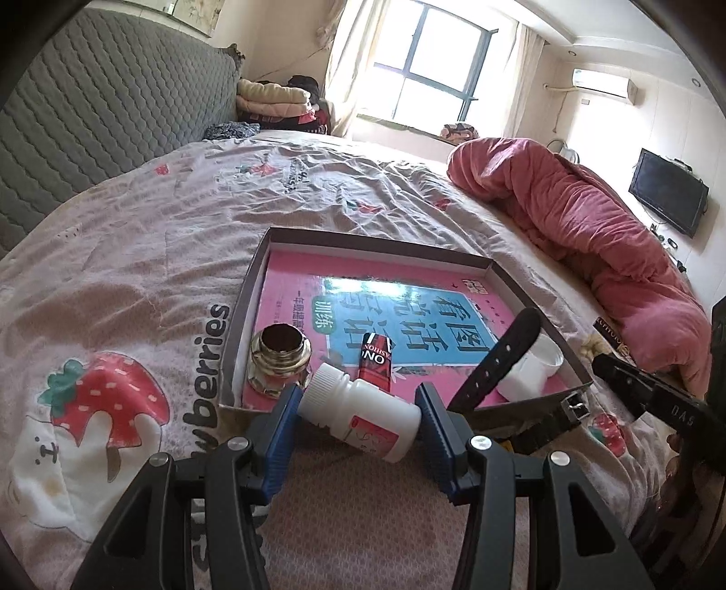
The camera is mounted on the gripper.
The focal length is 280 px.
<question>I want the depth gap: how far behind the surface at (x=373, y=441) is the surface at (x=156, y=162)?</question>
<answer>approximately 36.8 cm</answer>
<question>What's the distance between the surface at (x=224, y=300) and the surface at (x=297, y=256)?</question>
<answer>approximately 10.4 cm</answer>
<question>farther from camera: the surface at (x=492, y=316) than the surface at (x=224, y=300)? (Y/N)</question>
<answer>Y</answer>
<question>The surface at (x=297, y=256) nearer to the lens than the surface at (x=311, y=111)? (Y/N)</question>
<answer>Y</answer>
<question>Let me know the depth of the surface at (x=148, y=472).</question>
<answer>approximately 5.4 cm</answer>
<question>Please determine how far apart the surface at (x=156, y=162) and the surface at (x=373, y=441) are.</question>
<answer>approximately 75.9 cm</answer>
